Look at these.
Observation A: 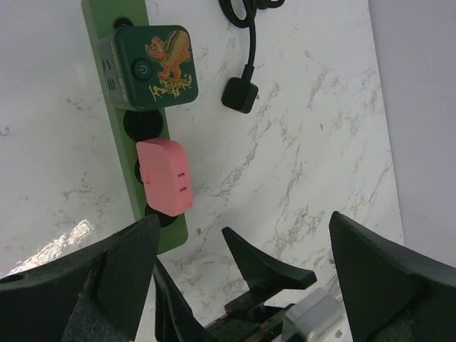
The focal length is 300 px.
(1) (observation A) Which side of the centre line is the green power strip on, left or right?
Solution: left
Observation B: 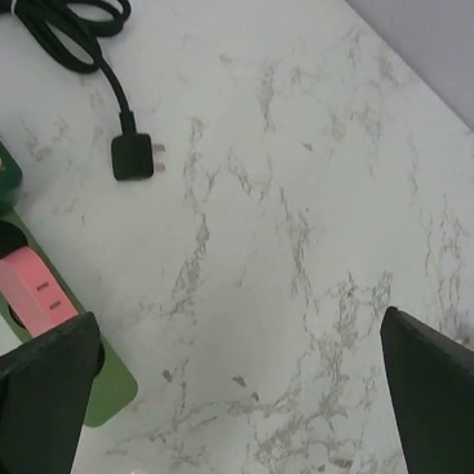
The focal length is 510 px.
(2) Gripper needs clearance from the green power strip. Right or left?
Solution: right
